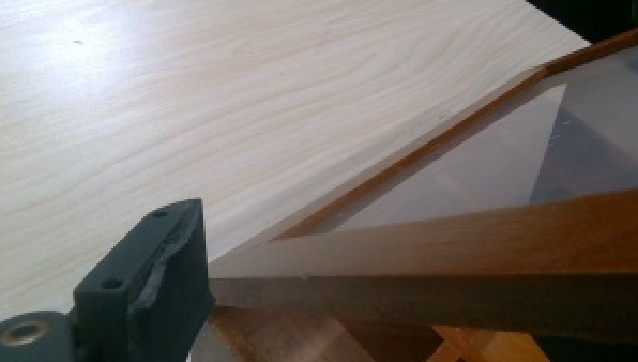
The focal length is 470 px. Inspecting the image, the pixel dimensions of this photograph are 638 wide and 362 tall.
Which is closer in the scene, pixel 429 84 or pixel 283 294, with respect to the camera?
pixel 283 294

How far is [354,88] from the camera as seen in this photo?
342 millimetres

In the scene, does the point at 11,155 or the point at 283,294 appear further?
the point at 11,155

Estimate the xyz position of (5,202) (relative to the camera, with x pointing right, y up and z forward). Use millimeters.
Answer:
(-145, -10, 211)

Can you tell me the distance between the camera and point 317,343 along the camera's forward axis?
0.204 metres

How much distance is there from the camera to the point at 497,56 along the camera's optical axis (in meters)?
0.440

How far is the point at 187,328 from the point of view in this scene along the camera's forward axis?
0.266ft

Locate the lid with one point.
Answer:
[502, 253]

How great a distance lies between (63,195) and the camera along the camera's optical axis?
22.1cm

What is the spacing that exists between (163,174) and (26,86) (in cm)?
9.7

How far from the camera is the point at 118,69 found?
0.289m

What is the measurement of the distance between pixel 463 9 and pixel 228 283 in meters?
0.439

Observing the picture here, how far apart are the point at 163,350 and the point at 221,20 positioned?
12.66 inches

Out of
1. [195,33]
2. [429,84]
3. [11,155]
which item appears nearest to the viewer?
[11,155]

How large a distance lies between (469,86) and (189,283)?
0.354 metres

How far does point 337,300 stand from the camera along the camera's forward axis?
91 mm

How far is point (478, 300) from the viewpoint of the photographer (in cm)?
6.6

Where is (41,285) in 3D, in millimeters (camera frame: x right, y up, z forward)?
(-116, -44, 191)
